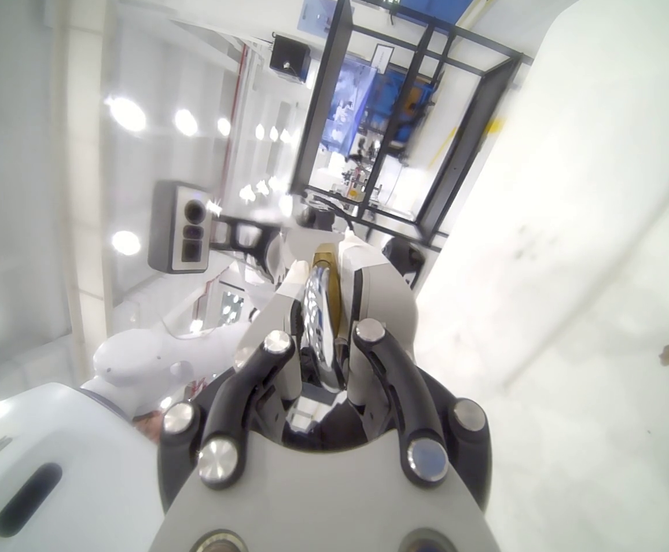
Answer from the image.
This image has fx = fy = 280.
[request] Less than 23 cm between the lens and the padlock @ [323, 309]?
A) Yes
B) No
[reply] A
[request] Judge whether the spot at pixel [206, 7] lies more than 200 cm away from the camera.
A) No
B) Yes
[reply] B
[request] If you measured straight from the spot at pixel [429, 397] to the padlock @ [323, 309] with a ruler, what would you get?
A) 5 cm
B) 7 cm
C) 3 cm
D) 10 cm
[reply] A
